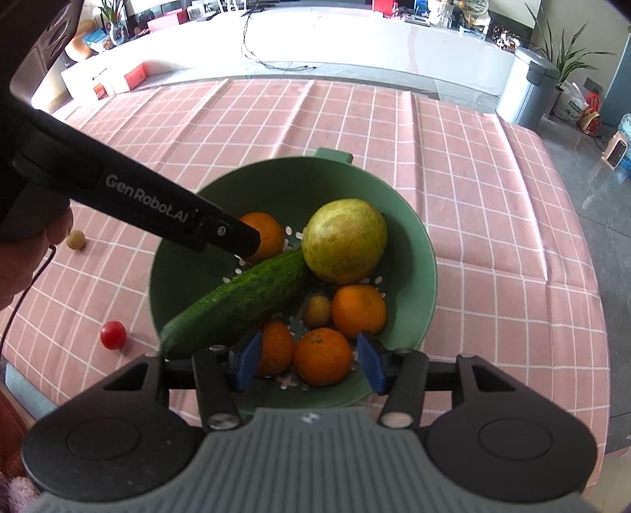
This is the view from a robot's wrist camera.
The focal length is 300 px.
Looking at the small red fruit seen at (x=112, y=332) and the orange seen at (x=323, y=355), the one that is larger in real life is the orange.
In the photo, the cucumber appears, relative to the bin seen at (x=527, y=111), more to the left.
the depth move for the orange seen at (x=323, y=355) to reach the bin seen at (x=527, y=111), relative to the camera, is farther
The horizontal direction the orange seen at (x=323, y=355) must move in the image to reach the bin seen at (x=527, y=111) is right.
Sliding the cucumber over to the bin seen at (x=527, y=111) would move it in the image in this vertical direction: up.
